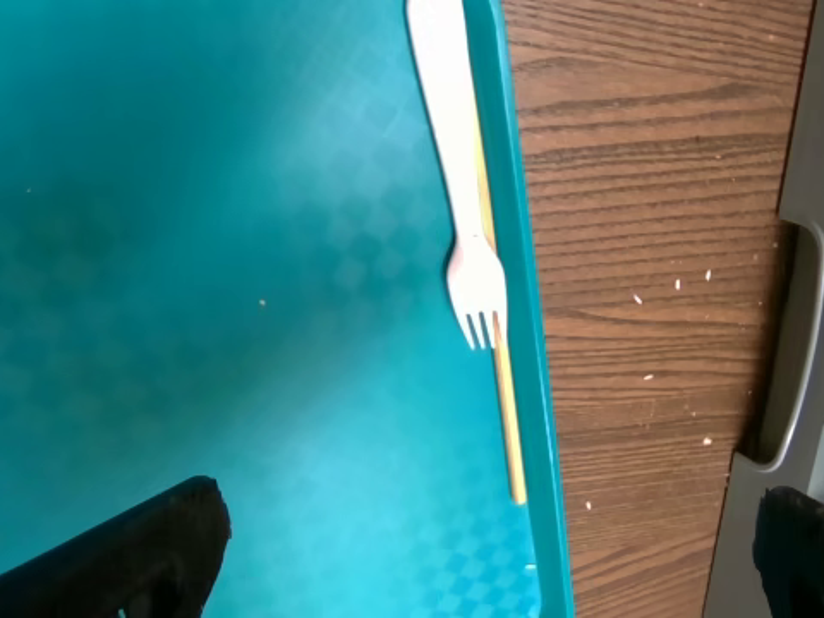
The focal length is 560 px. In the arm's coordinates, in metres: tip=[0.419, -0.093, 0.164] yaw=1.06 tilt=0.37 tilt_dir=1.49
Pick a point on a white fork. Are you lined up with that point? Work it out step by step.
White fork: pixel (443, 31)
Going straight down, the gripper lands at: (363, 279)
Gap right in the picture ~ 0.035 m
Gap up in the picture ~ 0.100 m
Picture right, in the arm's axes = (cos(yaw), sin(yaw)) = (cos(1.06), sin(1.06)) = (0.489, 0.872)
Picture up, in the arm's axes = (-sin(yaw), cos(yaw)) = (-0.872, 0.489)
Move = gap right * picture right + gap up * picture up = 0.035 * (0.489, 0.872) + 0.100 * (-0.872, 0.489) = (-0.070, 0.079) m
Target = tip + move = (0.419, -0.093) + (-0.070, 0.079) = (0.349, -0.014) m
Length of the move = sqrt((-0.070)**2 + 0.079**2) = 0.106 m
Lined up (within 0.02 m)? 0.106 >= 0.02, so no
